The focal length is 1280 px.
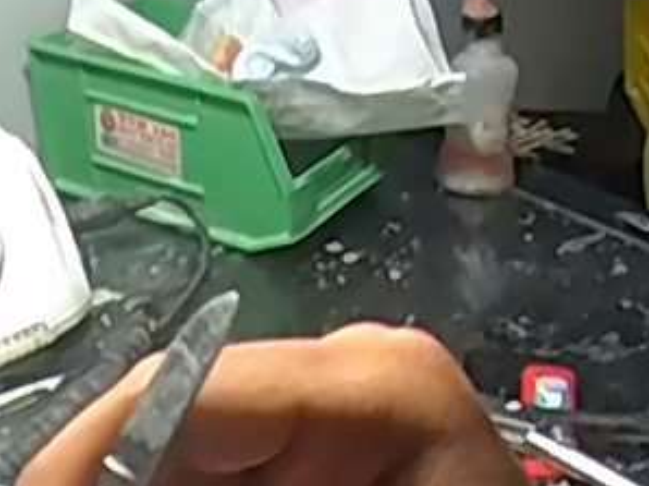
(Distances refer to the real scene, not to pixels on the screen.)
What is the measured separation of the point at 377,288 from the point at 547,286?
80 mm

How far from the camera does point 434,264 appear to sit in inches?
24.68

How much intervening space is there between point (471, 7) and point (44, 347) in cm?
27.0

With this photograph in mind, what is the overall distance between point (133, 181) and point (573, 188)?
9.25 inches

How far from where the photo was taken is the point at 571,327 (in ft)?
1.890

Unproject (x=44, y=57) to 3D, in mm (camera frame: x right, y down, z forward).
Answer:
(-144, -96, 666)

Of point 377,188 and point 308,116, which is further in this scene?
point 377,188

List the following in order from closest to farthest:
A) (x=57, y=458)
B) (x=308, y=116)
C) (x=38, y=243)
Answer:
1. (x=57, y=458)
2. (x=38, y=243)
3. (x=308, y=116)

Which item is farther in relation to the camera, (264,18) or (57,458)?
(264,18)

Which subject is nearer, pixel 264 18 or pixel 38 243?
pixel 38 243

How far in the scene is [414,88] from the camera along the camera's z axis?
602 mm

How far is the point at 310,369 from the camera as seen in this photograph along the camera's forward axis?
237 mm

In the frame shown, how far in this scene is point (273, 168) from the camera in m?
0.609

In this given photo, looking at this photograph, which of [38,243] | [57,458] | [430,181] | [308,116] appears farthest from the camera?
[430,181]

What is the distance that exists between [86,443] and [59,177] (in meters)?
0.485

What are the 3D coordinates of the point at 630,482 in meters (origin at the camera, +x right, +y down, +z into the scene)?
(0.112, 0.087, 0.467)

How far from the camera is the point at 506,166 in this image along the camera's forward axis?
0.679 metres

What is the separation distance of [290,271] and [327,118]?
76mm

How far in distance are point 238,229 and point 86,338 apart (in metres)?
0.097

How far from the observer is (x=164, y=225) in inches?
26.51

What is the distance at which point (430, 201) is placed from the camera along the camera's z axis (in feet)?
2.219

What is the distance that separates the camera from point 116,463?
0.229 meters

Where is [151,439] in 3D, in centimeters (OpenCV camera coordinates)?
(-3.0, 3.4, 22.7)
